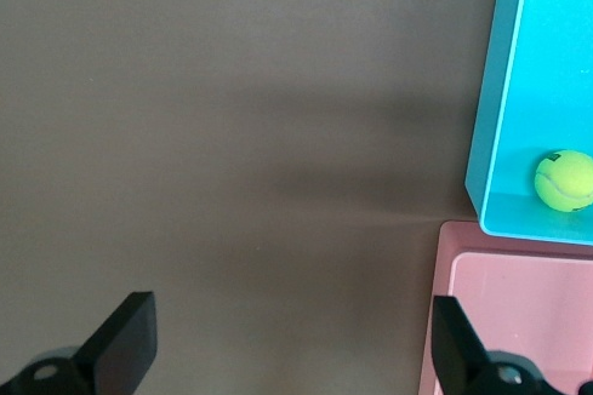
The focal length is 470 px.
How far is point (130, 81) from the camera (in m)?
0.534
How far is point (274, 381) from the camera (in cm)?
62.3
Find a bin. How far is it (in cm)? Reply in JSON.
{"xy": [497, 75], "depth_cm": 45.8}
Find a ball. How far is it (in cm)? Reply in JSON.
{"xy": [568, 181], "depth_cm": 48.9}
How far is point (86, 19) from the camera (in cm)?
51.9
